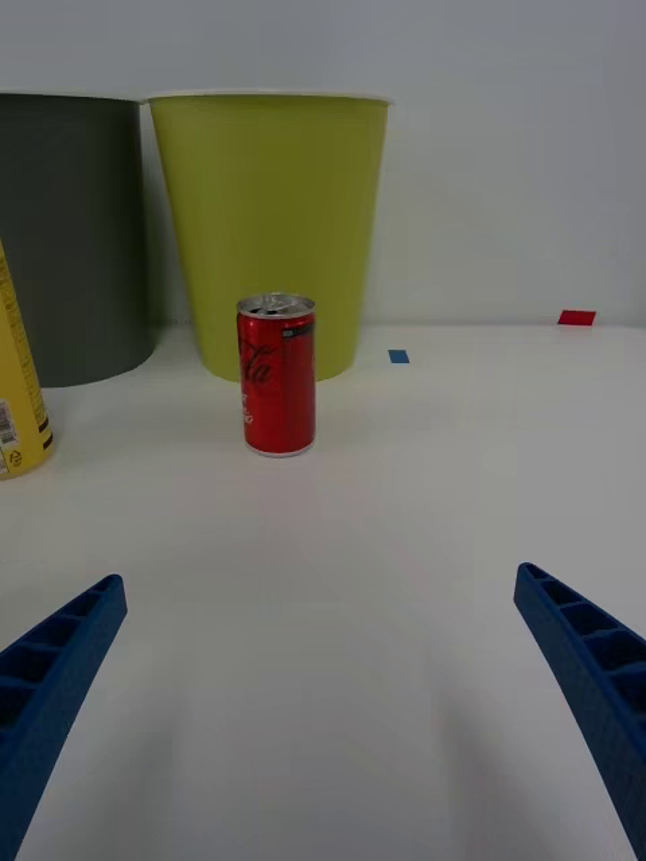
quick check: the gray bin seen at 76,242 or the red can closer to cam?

The red can.

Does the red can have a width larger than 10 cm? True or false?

False.

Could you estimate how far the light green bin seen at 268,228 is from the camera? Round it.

Roughly 40 cm.

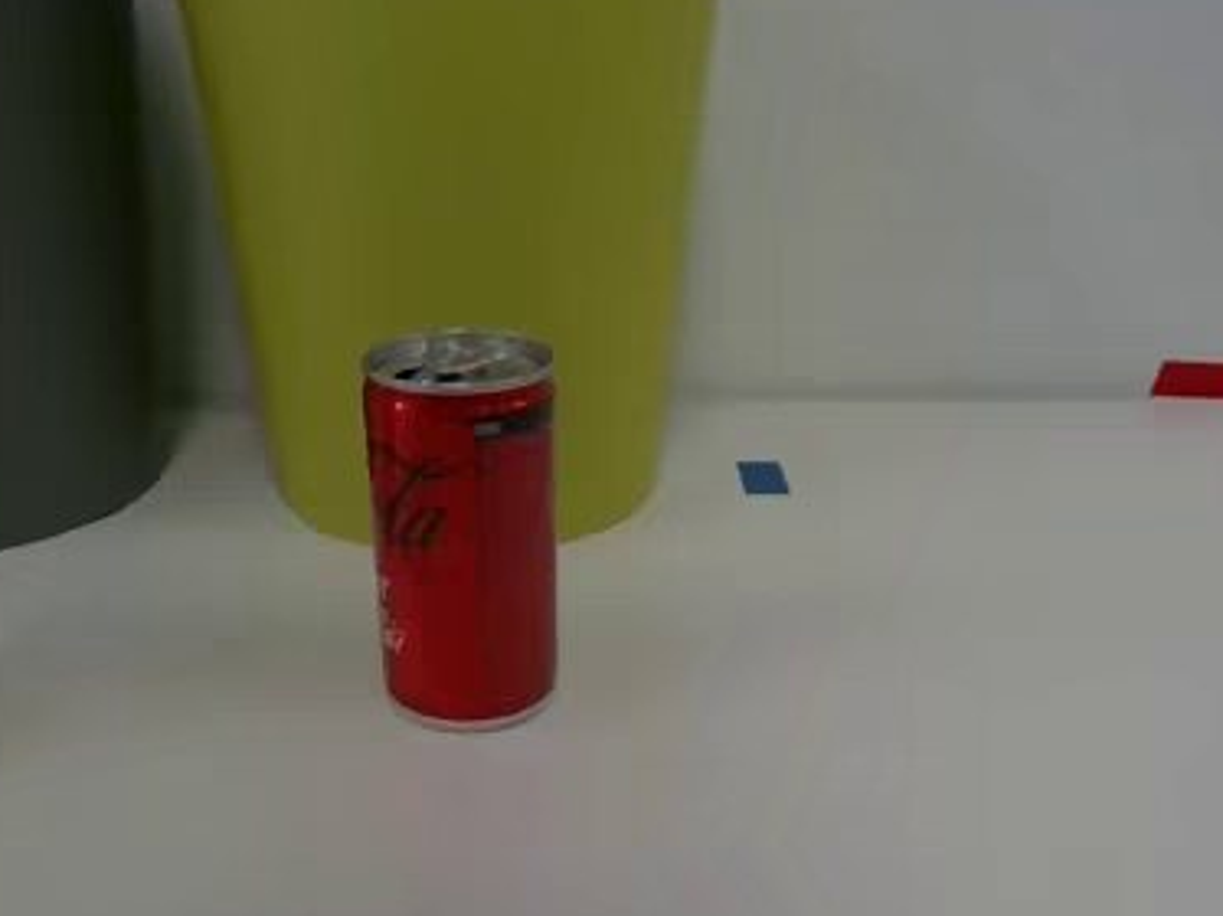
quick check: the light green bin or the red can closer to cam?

The red can.

